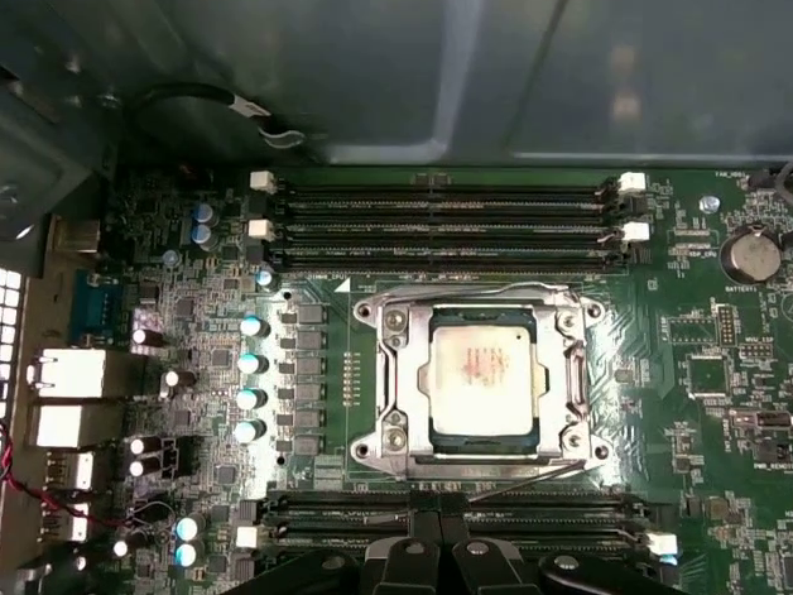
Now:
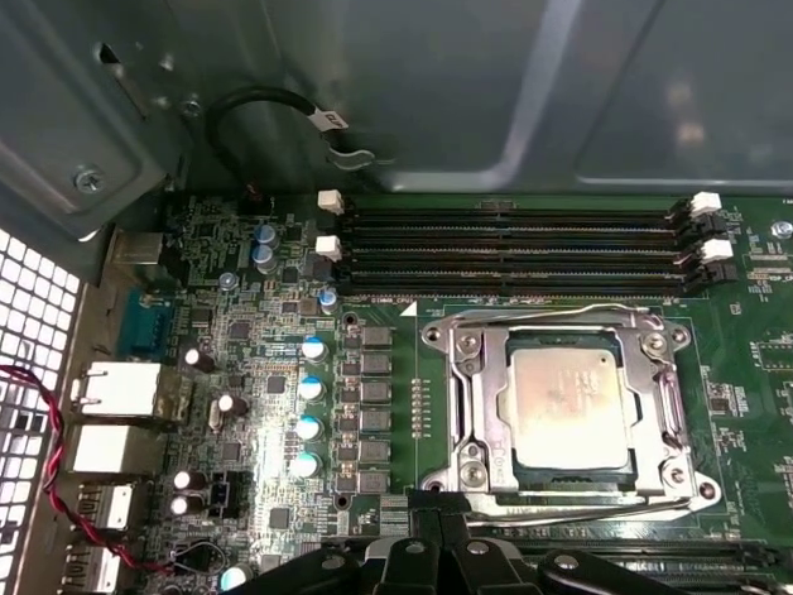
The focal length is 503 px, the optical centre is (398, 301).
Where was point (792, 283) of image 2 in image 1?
[710, 259]
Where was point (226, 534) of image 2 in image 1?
[181, 489]
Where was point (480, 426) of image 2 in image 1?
[402, 396]
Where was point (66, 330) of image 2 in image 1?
[13, 324]
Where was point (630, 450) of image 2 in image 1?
[535, 419]
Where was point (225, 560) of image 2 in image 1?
[181, 510]
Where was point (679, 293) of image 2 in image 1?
[600, 270]
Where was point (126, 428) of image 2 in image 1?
[80, 408]
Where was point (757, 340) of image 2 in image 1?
[667, 315]
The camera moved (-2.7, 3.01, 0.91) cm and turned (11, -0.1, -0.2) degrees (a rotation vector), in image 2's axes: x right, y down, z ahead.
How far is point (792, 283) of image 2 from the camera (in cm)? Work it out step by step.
Same point in image 1: (710, 259)
Lens distortion: small
With the camera's turn undone = (710, 259) rotated by (-11, 0.1, 0.2) degrees = (712, 357)
Disparity in x = 712 - 792 = -80 px
Pixels from centre = 712 - 398 = 314 px
Depth = (focal length * move right - pixels from centre * move ahead) / disparity = (503 * (-2.7) - 314 * 0.91) / (-80) = (-1358.1 - 285.74) / (-80) = -1643.84 / (-80) = 20.5 cm
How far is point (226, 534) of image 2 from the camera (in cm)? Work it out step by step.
Same point in image 1: (181, 489)
Lens distortion: small
With the camera's turn undone = (181, 489) rotated by (-11, 0.1, 0.2) degrees = (160, 608)
Disparity in y = 608 - 534 = 74 px
Pixels from centre = 608 - 301 = 307 px
Depth = (focal length * move down - pixels from centre * move ahead) / disparity = (503 * 3.01 - 307 * 0.91) / 74 = (1514.03 - 279.37) / 74 = 1234.66 / 74 = 16.7 cm
